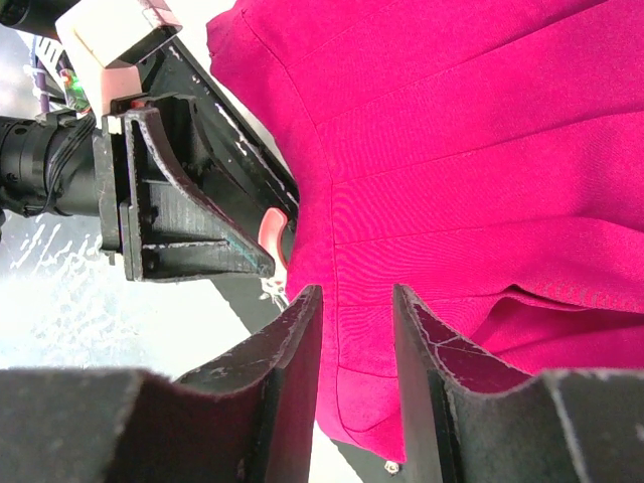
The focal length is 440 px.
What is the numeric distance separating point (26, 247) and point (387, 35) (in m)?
0.481

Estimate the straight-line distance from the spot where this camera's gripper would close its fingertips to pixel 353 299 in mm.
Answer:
131

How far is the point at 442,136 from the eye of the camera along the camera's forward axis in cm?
25.0

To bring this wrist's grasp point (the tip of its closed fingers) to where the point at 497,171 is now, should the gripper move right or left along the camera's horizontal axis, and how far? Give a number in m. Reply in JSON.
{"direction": "right", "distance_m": 0.087}

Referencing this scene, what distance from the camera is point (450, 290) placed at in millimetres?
231

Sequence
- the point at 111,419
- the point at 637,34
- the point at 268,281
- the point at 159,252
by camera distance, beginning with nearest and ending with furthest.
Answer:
1. the point at 111,419
2. the point at 637,34
3. the point at 159,252
4. the point at 268,281

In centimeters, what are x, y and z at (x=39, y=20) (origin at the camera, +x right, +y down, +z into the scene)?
(-22.5, -17.7, 36.9)

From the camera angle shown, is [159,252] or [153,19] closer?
[153,19]

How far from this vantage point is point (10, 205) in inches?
11.09

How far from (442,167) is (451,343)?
181 millimetres

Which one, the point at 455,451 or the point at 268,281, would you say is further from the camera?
the point at 268,281

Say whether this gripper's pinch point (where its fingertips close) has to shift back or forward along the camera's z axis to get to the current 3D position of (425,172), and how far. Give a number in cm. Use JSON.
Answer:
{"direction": "forward", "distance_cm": 10.9}

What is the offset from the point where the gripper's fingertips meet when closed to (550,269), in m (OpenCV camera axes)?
(0.106, -0.003, 0.064)

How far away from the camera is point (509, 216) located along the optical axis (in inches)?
9.23

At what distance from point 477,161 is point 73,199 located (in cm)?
23.9

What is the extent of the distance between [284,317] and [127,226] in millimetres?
175

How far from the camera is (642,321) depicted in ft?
0.706

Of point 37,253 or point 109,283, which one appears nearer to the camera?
point 109,283

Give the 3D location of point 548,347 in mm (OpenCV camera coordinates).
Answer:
(125, 58, 228)

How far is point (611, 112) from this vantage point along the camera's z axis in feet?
0.679

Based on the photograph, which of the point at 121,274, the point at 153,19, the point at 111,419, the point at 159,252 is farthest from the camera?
the point at 121,274

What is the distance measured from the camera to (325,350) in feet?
0.939

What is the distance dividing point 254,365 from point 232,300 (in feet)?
1.029

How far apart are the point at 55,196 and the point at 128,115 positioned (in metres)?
0.083

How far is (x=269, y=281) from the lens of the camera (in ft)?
1.196

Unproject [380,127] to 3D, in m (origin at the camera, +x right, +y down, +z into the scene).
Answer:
(0.037, -0.071, 0.267)

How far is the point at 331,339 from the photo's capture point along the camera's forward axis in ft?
0.930
